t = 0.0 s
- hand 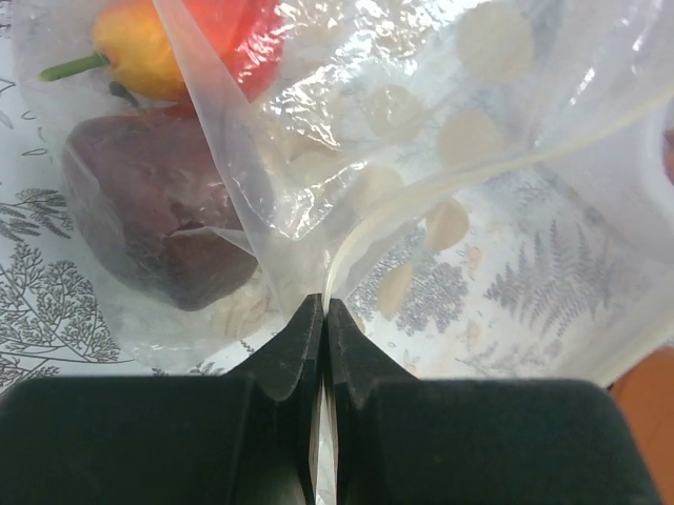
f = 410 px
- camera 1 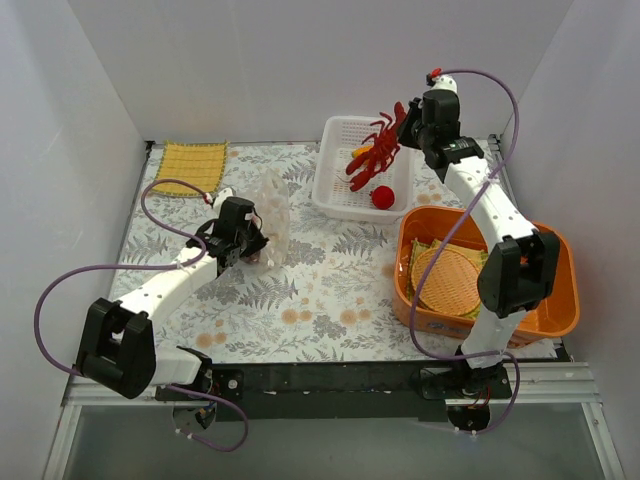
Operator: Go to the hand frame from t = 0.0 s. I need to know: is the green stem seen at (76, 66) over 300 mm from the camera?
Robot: no
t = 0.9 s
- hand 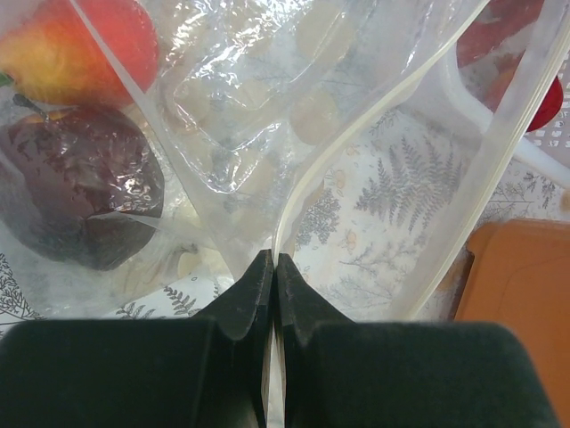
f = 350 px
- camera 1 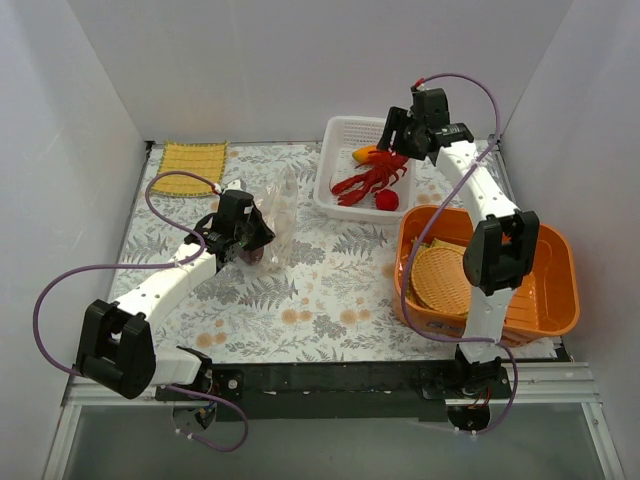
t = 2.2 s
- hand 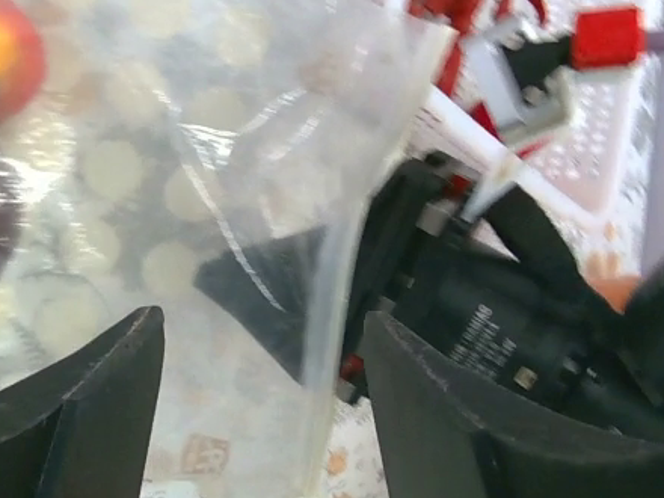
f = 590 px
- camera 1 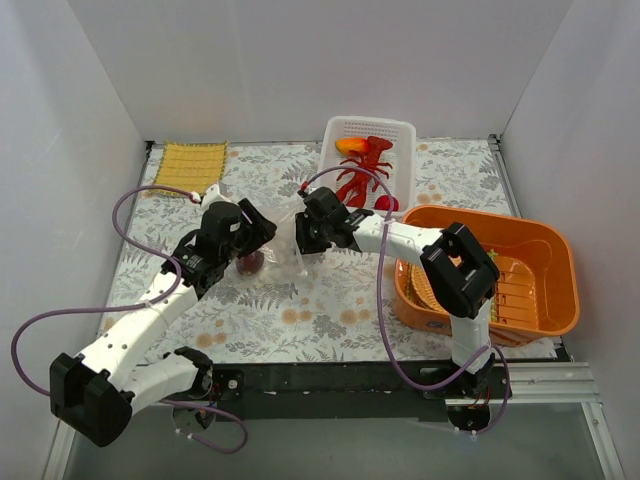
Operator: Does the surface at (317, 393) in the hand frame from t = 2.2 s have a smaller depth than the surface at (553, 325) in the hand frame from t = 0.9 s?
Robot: yes
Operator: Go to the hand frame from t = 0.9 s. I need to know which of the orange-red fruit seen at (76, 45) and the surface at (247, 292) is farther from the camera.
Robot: the orange-red fruit seen at (76, 45)
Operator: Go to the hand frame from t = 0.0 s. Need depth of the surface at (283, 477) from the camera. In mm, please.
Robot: 55 mm
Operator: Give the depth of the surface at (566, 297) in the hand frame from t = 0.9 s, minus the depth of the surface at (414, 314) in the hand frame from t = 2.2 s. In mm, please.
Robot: 92 mm
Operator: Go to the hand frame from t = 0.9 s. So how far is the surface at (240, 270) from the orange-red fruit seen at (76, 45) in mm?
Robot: 179 mm
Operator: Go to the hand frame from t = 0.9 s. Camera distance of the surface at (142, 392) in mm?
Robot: 29 mm
